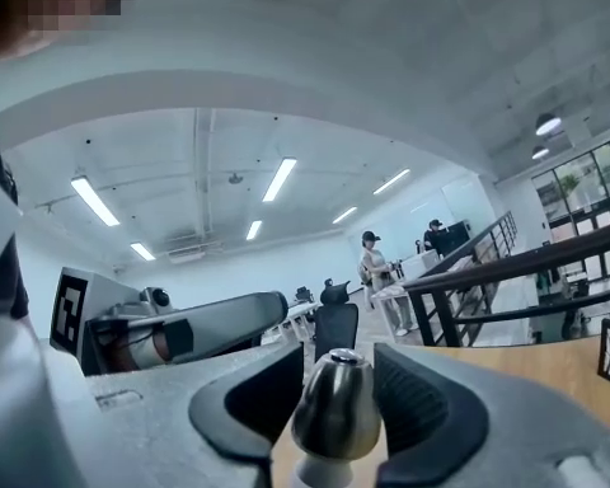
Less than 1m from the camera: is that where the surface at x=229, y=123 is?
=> No.
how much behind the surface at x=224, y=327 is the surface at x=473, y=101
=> by 2.30m
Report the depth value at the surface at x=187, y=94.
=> Depth: 0.69m.
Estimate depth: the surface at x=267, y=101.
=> That's 0.87m.
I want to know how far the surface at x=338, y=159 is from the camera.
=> It's 4.03m away.
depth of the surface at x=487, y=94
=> It's 2.18m away.
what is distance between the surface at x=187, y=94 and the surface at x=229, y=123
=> Looks like 2.04m.
